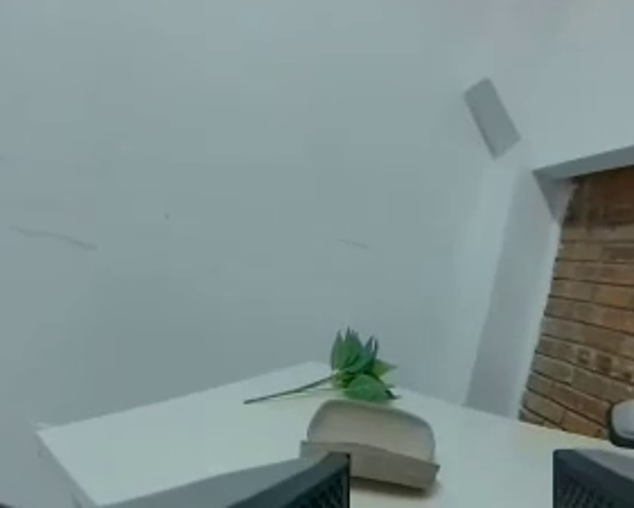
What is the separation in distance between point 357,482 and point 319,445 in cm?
7.4

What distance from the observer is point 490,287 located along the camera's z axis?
2.758 ft

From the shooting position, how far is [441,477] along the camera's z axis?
1.196ft

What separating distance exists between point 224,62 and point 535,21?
100.1cm

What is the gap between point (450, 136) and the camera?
96.4 cm

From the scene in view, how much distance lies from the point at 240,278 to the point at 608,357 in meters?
0.93

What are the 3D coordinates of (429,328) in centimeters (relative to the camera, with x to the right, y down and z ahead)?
(32.1, 22.0, 95.0)

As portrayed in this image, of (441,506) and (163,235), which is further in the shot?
(163,235)

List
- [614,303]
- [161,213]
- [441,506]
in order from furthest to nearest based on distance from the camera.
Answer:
[161,213] → [614,303] → [441,506]

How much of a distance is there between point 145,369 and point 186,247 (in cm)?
31.4

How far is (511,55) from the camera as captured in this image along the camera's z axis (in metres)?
0.87

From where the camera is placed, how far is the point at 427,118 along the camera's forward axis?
95.5 cm

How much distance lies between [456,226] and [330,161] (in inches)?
16.26

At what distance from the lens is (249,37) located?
896 mm

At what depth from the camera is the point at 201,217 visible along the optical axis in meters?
0.89

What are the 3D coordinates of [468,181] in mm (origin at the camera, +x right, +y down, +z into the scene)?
(447, -234, 971)

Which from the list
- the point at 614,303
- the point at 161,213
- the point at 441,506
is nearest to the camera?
the point at 441,506

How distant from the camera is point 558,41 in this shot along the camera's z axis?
33.60 inches

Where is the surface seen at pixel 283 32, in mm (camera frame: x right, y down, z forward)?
(-128, -596, 906)

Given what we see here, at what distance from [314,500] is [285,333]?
849mm

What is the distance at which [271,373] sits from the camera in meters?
0.70

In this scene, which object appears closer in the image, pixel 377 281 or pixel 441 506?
pixel 441 506

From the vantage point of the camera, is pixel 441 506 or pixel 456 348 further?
pixel 456 348
